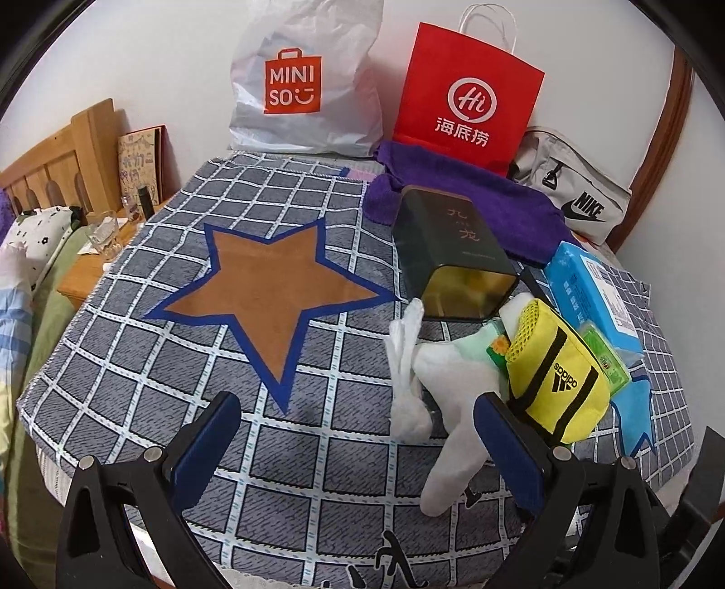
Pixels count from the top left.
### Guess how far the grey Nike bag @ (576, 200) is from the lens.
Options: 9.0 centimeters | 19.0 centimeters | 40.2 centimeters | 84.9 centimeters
40.2 centimeters

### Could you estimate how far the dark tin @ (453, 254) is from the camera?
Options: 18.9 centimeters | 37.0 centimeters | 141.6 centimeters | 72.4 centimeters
18.9 centimeters

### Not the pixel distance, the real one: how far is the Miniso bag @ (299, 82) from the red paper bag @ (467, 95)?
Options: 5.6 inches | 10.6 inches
10.6 inches

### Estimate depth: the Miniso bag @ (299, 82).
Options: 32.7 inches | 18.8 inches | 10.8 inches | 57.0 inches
10.8 inches

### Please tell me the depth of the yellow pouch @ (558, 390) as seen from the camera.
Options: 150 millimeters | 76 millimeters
150 millimeters

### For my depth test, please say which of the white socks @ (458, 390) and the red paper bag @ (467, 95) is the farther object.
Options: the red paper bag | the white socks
the red paper bag

